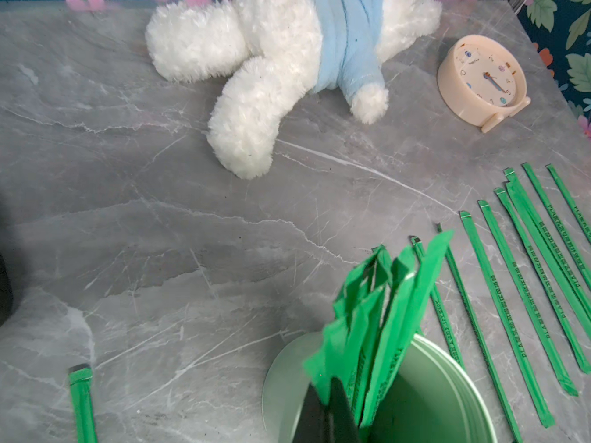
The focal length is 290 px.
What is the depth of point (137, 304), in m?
0.25
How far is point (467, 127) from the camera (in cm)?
42.6
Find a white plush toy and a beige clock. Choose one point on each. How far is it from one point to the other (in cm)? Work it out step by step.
White plush toy: pixel (269, 33), depth: about 26.9 cm
Beige clock: pixel (482, 86), depth: about 41.7 cm
Difference across the image: about 27.3 cm
Depth difference = 41.7 - 26.9 = 14.8 cm
Straight-line distance = sqrt(difference across the image^2 + depth difference^2) = sqrt(27.3^2 + 14.8^2) = 31.1 cm
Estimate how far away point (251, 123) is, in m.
0.27
